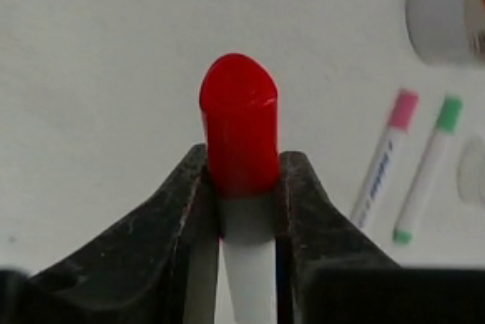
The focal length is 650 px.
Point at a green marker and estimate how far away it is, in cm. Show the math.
Position in the image: (414, 206)
Edge pixels: (400, 242), (457, 97)
Apparent size = sqrt((457 - 400)^2 + (242 - 97)^2) = 156 px
Actual size: about 12.3 cm
Distance = focal length * actual size / apparent size = 650 * 12.3 / 156 = 51.3 cm
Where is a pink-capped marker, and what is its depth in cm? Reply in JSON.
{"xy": [396, 132], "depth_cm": 45.6}
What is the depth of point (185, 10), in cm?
32.7
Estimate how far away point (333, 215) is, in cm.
10.2
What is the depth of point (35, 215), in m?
0.28
